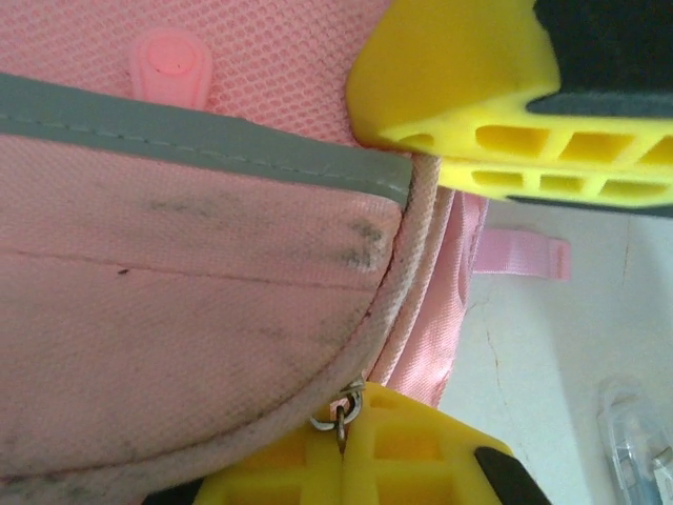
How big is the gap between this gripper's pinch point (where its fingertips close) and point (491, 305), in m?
0.166

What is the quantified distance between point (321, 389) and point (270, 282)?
23 millimetres

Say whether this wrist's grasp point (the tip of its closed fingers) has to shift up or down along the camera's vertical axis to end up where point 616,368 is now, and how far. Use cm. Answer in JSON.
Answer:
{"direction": "down", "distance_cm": 4.2}

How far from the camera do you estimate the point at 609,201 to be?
0.249 feet

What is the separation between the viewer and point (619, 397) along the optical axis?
0.266 metres

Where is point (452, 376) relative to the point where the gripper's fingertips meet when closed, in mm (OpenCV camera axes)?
(60, 31, 126)

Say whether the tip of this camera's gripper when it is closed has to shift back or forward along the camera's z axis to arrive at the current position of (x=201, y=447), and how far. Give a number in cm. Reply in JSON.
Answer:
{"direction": "back", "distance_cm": 3.3}

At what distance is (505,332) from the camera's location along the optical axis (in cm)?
23.6

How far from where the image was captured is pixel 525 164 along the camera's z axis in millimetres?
66

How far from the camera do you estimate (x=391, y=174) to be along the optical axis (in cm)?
7.7

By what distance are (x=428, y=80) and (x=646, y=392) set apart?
12.34 inches

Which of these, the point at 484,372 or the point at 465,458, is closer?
the point at 465,458

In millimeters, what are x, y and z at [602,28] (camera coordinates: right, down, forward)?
(31, -26, 48)

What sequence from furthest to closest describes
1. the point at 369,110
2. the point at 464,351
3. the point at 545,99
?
the point at 464,351
the point at 369,110
the point at 545,99

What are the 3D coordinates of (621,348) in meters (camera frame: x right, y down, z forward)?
(0.190, 0.064, 0.272)

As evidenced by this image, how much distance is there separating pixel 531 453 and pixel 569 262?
11.9cm

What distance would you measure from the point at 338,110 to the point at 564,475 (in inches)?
10.28

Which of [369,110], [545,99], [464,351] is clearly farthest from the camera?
[464,351]

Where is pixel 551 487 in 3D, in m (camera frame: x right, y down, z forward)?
(0.124, 0.136, 0.236)

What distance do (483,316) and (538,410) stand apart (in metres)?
0.067

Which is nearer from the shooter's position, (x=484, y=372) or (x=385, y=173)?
(x=385, y=173)

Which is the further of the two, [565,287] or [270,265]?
[565,287]

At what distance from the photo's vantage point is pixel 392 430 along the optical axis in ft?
0.233

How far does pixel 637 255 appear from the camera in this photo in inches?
11.38

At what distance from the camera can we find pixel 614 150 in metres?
0.058

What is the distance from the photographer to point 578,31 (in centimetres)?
4.9
